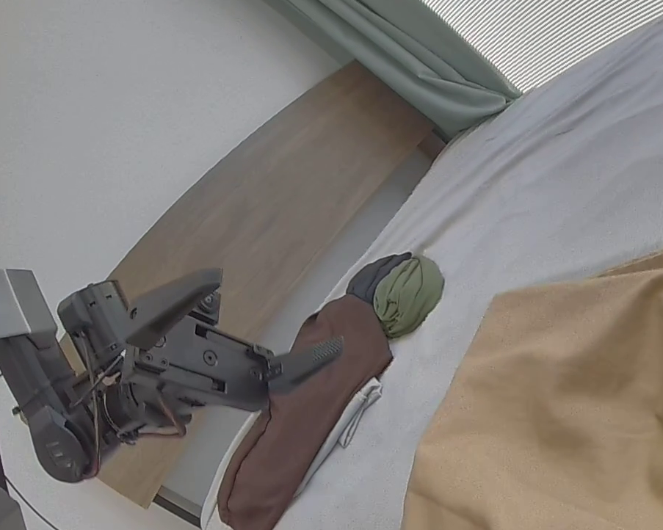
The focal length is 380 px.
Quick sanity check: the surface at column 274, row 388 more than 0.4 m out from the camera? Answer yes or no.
No.

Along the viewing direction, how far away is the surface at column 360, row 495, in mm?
Maybe 303 mm.

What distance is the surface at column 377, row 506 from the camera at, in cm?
It's about 27.0 cm away.

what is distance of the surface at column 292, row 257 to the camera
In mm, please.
It's 1095 mm away.

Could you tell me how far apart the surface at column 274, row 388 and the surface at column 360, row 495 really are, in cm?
About 13.3 cm, straight-line.

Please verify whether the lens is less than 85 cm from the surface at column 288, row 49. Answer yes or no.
No.

